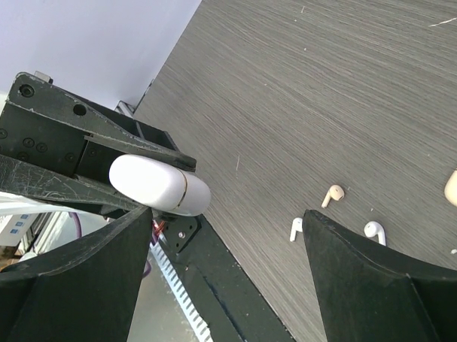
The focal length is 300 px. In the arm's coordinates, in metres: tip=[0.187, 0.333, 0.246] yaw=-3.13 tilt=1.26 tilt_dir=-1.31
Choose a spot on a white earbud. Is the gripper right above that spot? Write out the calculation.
White earbud: pixel (373, 229)
Going straight down, the gripper lands at: (355, 245)
Offset right in the picture: about 0.022 m
Offset up in the picture: about 0.014 m
Picture right, in the arm's axes = (cos(yaw), sin(yaw)) = (cos(-3.13), sin(-3.13)) = (-1.000, -0.012)
Picture up, in the arm's axes = (-sin(yaw), cos(yaw)) = (0.012, -1.000)
Move = offset right * picture right + offset up * picture up = 0.022 * (-1.000, -0.012) + 0.014 * (0.012, -1.000) = (-0.022, -0.014) m
Target = tip + move = (0.187, 0.333) + (-0.022, -0.014) = (0.165, 0.319) m
Distance to move = sqrt((-0.022)^2 + (-0.014)^2) = 0.026 m
Lined up (within 0.02 m)? 0.026 >= 0.02, so no
